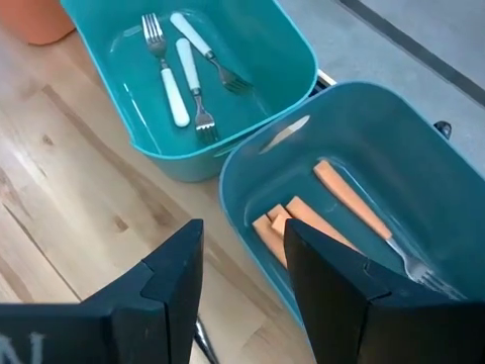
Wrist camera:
the teal bin at pixel (465, 182) side relative to gripper (left/right) = right
TCP to the teal bin at pixel (465, 182) along tool axis = 15.6 centimetres
